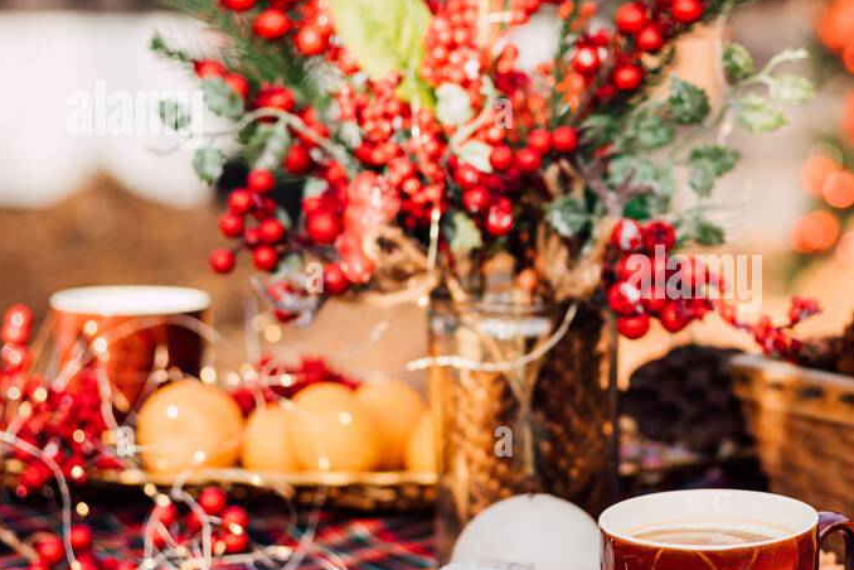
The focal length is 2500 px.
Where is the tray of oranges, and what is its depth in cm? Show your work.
Pixel: (290, 439)
Endpoints: (132, 433), (437, 445)
Size in pixels = √((437 - 132)² + (445 - 433)²) = 305 px
Real size ≈ 18.1 cm
Distance from the camera = focal length × real size / size in pixels = 2500 × 18.1 / 305 = 148.4 cm
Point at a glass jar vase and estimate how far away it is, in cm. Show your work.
Pixel: (523, 405)
Endpoints: (447, 555), (525, 300)
Size in pixels = √((525 - 447)² + (555 - 300)²) = 267 px
Real size ≈ 14.5 cm
Distance from the camera = focal length × real size / size in pixels = 2500 × 14.5 / 267 = 135.8 cm
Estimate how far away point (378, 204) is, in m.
1.288
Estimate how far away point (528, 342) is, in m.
1.336
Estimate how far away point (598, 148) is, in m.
1.324
